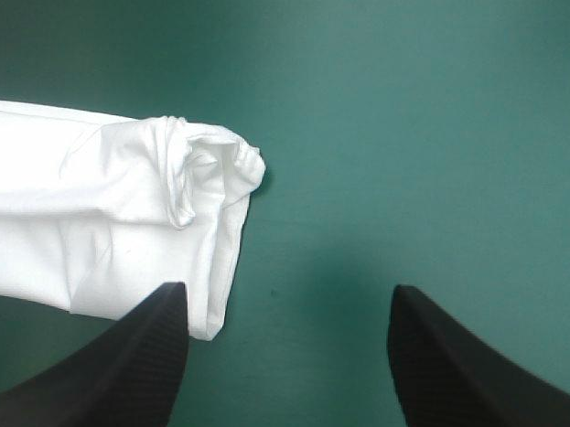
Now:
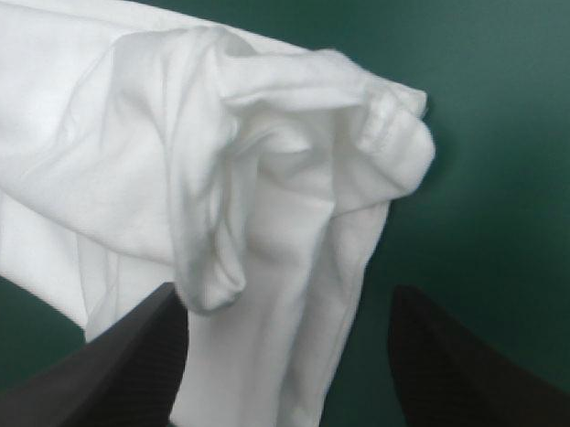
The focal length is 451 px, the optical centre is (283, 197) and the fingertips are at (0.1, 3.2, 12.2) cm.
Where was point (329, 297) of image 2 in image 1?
[224, 248]
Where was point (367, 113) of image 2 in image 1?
[238, 149]
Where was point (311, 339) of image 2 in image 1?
[217, 269]
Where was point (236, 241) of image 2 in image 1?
[189, 198]
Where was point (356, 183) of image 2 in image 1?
[232, 189]
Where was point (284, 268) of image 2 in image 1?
[204, 225]
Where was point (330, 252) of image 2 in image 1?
[223, 225]
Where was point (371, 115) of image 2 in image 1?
[239, 150]
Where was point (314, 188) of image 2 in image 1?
[215, 188]
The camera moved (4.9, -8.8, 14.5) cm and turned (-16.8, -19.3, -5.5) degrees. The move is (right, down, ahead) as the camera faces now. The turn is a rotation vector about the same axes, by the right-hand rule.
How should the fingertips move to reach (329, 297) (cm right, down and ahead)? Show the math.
Match in image 1: (224, 248)
Lens distortion: small
With the camera's turn undone = (224, 248) rotated by (16.8, 19.3, 5.5) degrees = (381, 115)
Disparity in y = 115 - 297 = -182 px
Pixels from centre = 115 - 197 = -82 px
Depth = (focal length * move down - pixels from centre * move ahead) / disparity = (451 * (-8.8) - (-82) * 14.5) / (-182) = (-3968.8 - (-1189)) / (-182) = -2779.8 / (-182) = 15.3 cm
Right of the camera = (x - centre x) * depth / focal length = (329 - 283) * 15.3 / 451 = 1.6 cm
Down from the camera = (y - centre y) * depth / focal length = (297 - 197) * 15.3 / 451 = 3.4 cm
From the fingertips = (right, down, depth) - fingertips = (1.6, 3.4, 15.3) - (0.1, 3.2, 12.2) = (1.5, 0.2, 3.1) cm
Is that point where the fingertips would close? no
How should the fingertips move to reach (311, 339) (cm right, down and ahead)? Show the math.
Match in image 1: (217, 269)
Lens distortion: small
With the camera's turn undone = (217, 269) rotated by (16.8, 19.3, 5.5) degrees = (371, 135)
Disparity in y = 135 - 339 = -204 px
Pixels from centre = 135 - 197 = -62 px
Depth = (focal length * move down - pixels from centre * move ahead) / disparity = (451 * (-8.8) - (-62) * 14.5) / (-204) = (-3968.8 - (-899)) / (-204) = -3069.8 / (-204) = 15.0 cm
Right of the camera = (x - centre x) * depth / focal length = (311 - 283) * 15.0 / 451 = 0.9 cm
Down from the camera = (y - centre y) * depth / focal length = (339 - 197) * 15.0 / 451 = 4.7 cm
From the fingertips = (right, down, depth) - fingertips = (0.9, 4.7, 15.0) - (0.1, 3.2, 12.2) = (0.8, 1.5, 2.8) cm
Is that point where the fingertips would close? no
